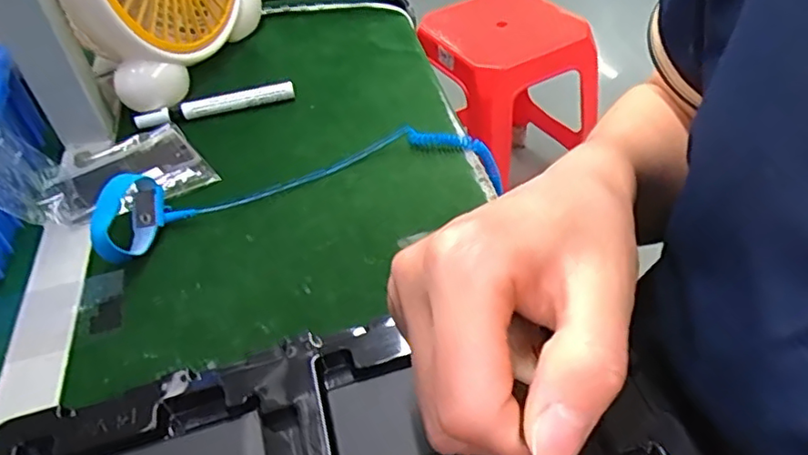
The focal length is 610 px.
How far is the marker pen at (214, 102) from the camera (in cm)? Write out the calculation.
Edge pixels: (134, 121), (293, 89)
True span across the line of sight ≈ 15.0 cm
Span in pixels = √((293 − 134)² + (121 − 89)²) = 162 px
Depth = focal length × true span ÷ span in pixels = 610 × 15.0 ÷ 162 = 56.5 cm
